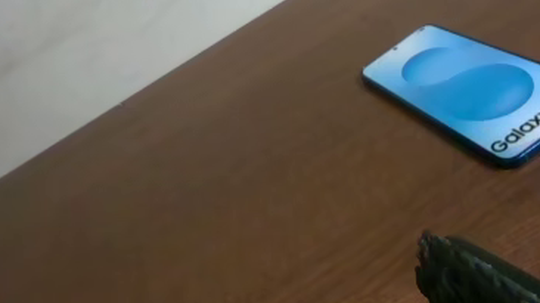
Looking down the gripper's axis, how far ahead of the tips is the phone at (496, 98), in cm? 20.4 cm
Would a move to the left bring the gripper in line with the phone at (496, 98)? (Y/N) N
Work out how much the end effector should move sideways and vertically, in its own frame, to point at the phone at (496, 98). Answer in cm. right 18.4 cm and down 7.1 cm
